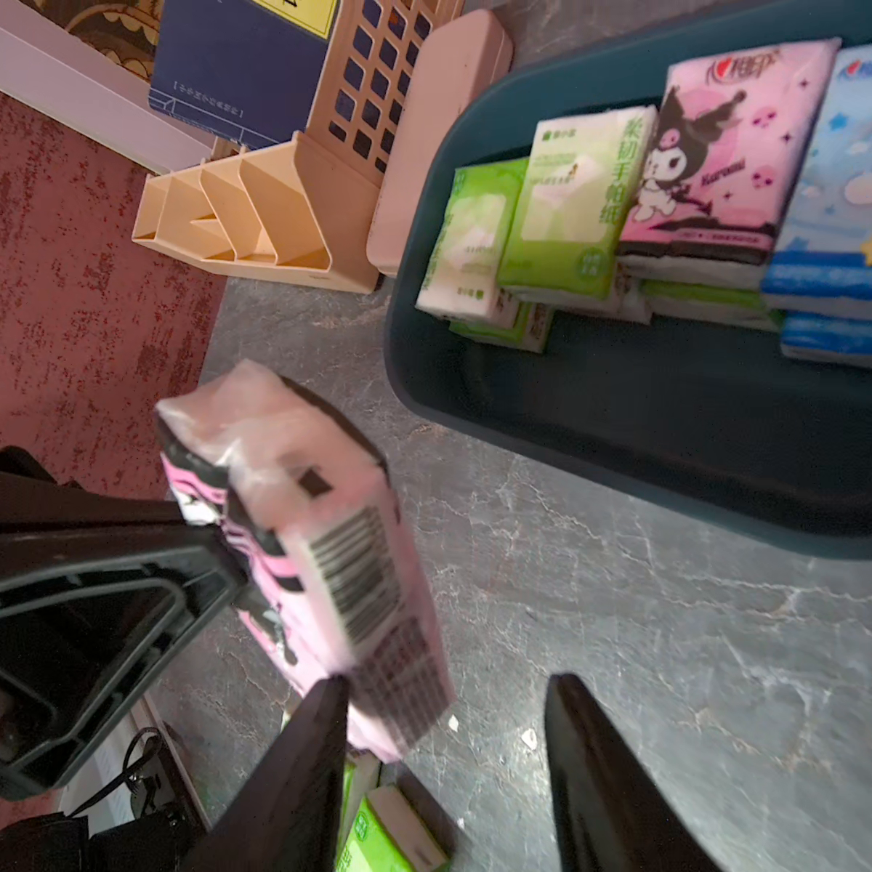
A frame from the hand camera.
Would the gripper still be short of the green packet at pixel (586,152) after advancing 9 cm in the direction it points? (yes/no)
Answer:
Yes
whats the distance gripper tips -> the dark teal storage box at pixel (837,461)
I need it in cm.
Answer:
Around 17.3 cm
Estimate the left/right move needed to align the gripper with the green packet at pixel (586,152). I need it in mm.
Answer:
Right: 61 mm
